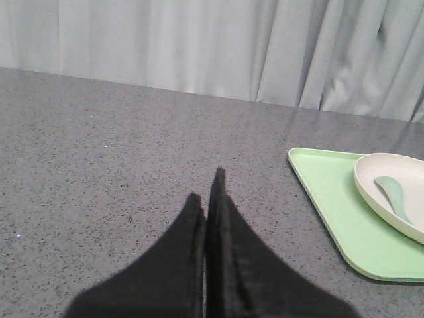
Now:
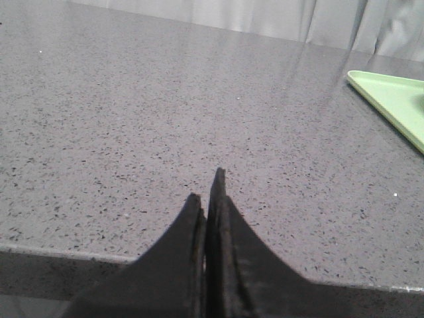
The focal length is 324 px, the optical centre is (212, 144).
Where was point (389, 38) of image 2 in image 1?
[332, 95]
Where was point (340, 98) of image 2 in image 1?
[279, 185]
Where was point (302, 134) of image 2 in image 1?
hidden
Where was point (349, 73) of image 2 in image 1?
[289, 151]
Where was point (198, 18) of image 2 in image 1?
[153, 81]
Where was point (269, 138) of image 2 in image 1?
hidden
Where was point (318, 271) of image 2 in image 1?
out of view
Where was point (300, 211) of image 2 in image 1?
out of view
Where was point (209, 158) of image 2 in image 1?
hidden
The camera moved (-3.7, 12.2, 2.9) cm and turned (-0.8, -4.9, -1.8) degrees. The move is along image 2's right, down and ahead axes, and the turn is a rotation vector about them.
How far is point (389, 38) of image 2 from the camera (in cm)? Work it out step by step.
Match in image 1: (332, 95)
Lens distortion: small
With the camera's turn undone = (332, 95) rotated by (0.8, 4.9, 1.8) degrees = (367, 93)
Parallax in y = 93 − 38 = 55 px
Pixels from centre = 93 − 144 = -51 px
Depth = (focal length × move down − pixels from centre × move ahead) / parallax = (324 × 12.2 − (-51) × 2.9) / 55 = (3952.8 − (-147.9)) / 55 = 4100.7 / 55 = 74.6 cm
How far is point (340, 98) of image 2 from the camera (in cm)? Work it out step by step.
Match in image 1: (279, 185)
Lens distortion: small
With the camera's turn undone = (279, 185) rotated by (0.8, 4.9, 1.8) degrees = (307, 184)
Parallax in y = 184 − 98 = 86 px
Pixels from centre = 184 − 144 = 40 px
Depth = (focal length × move down − pixels from centre × move ahead) / parallax = (324 × 12.2 − 40 × 2.9) / 86 = (3952.8 − 116) / 86 = 3836.8 / 86 = 44.6 cm
